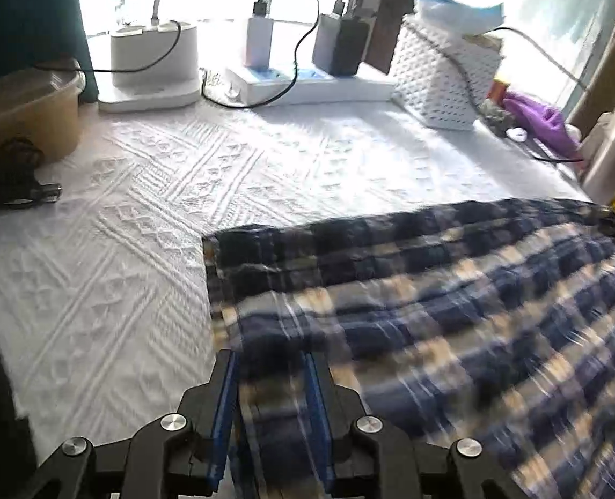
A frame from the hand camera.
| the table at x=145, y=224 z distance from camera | 7 inches |
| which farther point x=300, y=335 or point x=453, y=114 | point x=453, y=114 |
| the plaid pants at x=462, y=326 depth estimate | 6 inches |
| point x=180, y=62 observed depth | 10 inches |
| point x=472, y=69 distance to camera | 11 inches |
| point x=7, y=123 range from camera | 6 inches |
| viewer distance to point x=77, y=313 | 5 inches |
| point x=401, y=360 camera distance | 5 inches |
